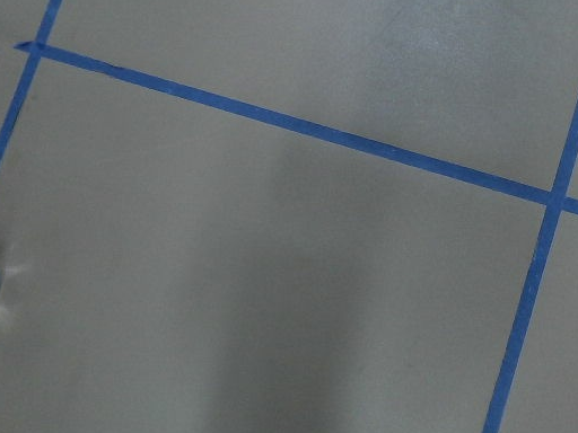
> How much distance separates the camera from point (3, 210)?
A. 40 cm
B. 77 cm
A
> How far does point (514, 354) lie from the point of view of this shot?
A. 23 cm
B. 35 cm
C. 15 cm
B
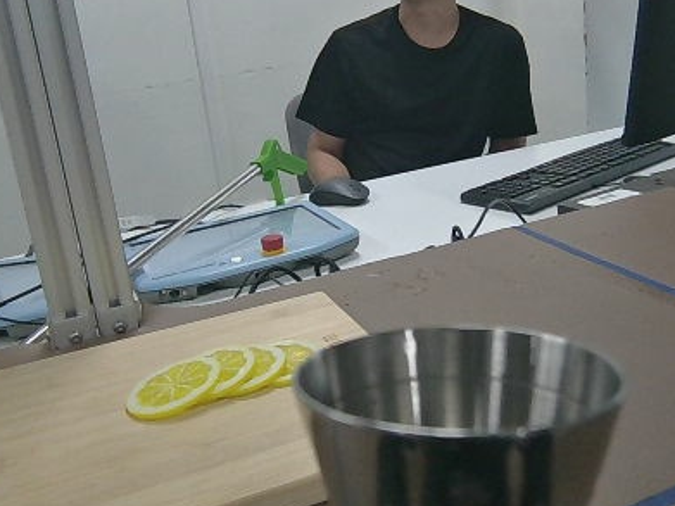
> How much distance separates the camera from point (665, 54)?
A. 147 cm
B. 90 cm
B
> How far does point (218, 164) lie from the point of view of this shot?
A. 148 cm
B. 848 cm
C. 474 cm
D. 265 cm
D
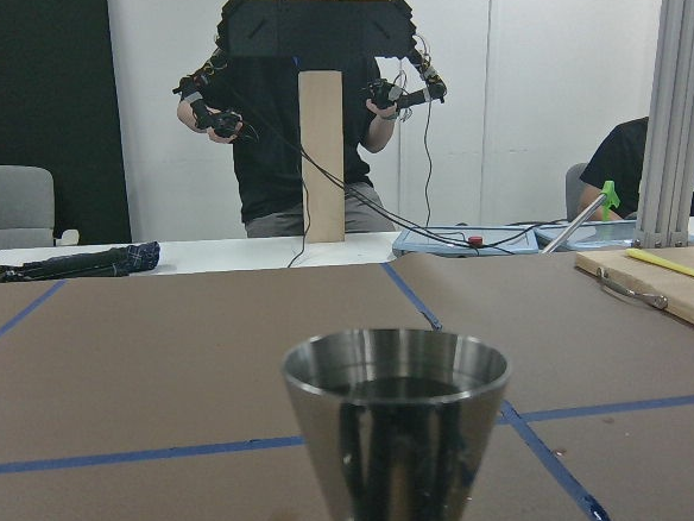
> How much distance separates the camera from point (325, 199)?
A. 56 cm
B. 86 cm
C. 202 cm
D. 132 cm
D
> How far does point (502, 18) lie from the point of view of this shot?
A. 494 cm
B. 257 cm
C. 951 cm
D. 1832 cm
B
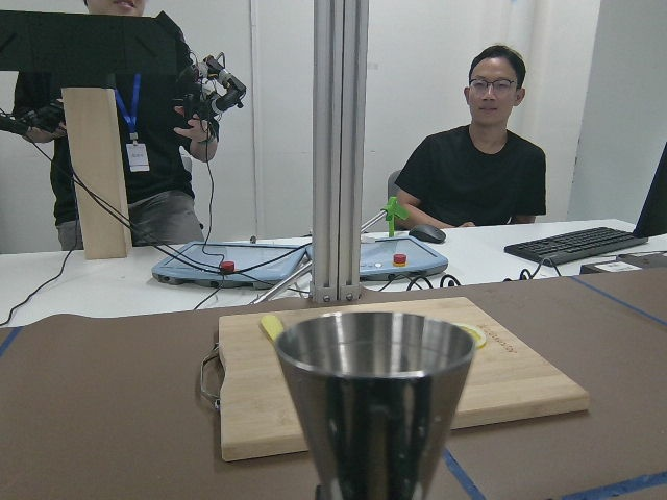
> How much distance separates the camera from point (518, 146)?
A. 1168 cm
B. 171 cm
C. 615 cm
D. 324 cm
B
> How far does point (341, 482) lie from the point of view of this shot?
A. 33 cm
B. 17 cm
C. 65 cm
B
